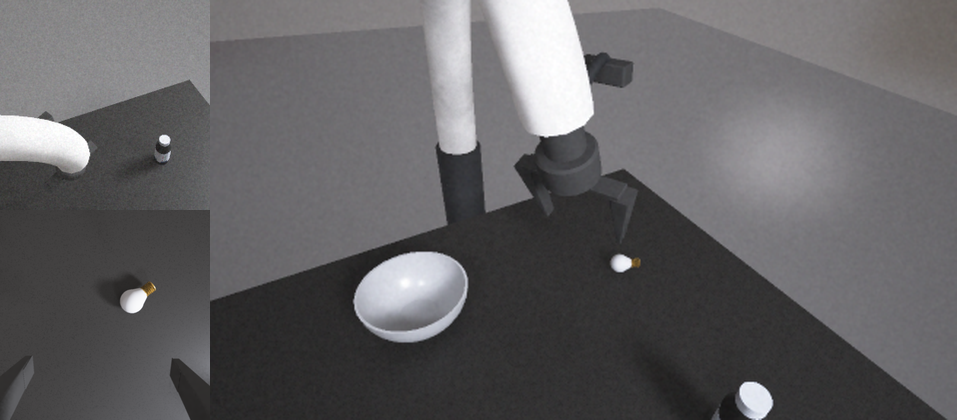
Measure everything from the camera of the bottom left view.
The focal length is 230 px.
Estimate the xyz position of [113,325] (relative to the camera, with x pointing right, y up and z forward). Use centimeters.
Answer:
(1.0, -1.3, 29.0)

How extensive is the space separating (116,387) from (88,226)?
7.93 inches

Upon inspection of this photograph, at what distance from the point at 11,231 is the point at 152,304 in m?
0.191

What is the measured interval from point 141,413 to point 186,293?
0.531 feet

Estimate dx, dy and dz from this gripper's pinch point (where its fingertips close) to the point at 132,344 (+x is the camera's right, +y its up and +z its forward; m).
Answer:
(0.036, 0.002, 0.111)

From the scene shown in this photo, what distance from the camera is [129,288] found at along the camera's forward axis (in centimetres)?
29.1

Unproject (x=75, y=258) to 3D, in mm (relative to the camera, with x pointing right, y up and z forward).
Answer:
(-36, 69, 286)

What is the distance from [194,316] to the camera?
0.299m

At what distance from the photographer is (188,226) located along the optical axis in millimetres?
298

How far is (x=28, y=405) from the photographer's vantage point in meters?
0.282

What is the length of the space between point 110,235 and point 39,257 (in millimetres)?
90

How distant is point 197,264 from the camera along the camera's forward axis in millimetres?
299

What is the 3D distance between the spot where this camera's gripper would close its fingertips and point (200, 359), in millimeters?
173

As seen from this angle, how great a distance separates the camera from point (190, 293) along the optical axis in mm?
298

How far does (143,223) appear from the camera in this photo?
0.960 ft

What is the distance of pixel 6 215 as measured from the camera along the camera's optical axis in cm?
27.8

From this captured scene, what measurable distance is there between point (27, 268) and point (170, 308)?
18.2cm

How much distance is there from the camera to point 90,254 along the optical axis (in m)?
0.287

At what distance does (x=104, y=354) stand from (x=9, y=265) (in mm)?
156

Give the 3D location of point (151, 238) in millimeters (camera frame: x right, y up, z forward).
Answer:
(58, 96, 294)
